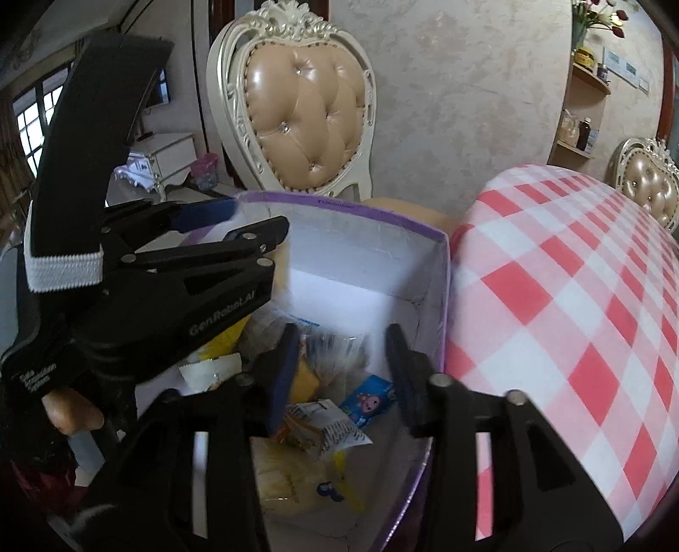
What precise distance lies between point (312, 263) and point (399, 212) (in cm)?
42.8

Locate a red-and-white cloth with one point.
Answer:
(572, 276)

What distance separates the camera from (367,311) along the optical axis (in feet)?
0.983

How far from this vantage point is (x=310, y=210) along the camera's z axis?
27.7cm

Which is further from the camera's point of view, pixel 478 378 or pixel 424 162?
pixel 424 162

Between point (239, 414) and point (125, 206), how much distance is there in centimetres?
14.3

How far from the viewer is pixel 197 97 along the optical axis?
1498 millimetres

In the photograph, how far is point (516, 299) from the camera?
0.169 meters

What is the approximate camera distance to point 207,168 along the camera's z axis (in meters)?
1.700

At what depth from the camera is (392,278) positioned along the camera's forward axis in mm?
297

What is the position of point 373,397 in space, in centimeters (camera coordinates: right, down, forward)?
(2.5, 11.1, 19.8)

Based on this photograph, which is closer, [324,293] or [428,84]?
[324,293]

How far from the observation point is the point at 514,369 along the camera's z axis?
128 mm

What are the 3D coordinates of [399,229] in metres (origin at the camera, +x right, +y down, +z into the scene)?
(0.055, -0.035, 0.253)

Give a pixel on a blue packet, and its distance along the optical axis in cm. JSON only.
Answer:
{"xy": [369, 399], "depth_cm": 19.7}

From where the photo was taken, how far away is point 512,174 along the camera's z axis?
14.34 inches

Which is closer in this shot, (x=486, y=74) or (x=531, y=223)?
(x=531, y=223)

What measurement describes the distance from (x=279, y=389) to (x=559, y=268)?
268mm

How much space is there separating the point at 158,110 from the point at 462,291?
3.029 m
